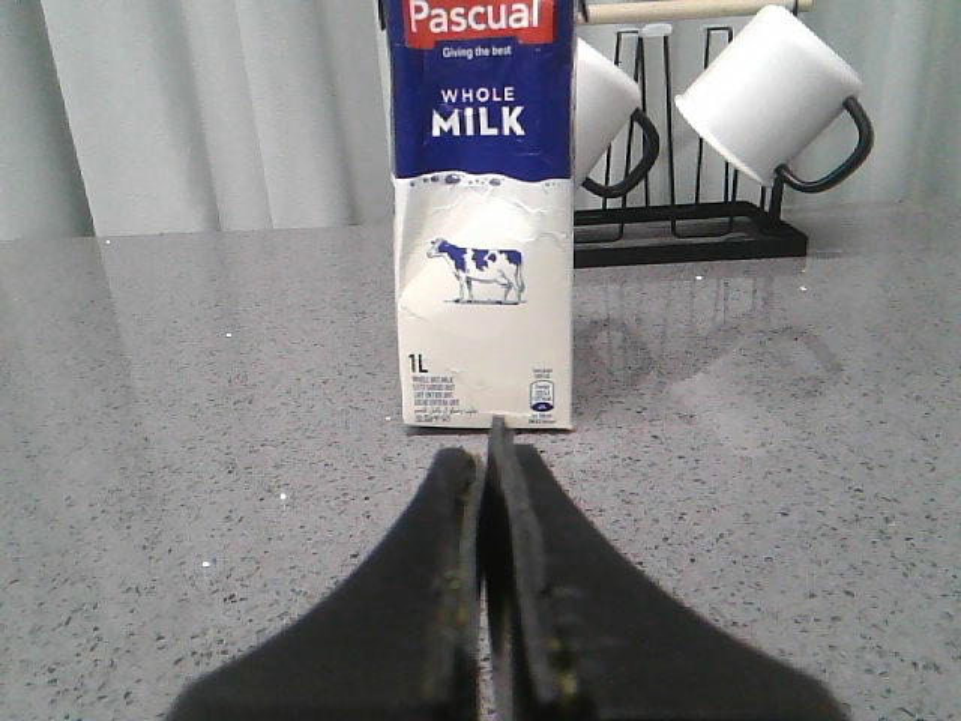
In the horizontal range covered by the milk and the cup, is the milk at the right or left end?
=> Left.
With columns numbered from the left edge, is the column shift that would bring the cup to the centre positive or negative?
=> Negative.
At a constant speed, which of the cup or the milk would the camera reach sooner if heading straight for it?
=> The milk.
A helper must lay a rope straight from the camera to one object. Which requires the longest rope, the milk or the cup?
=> The cup.
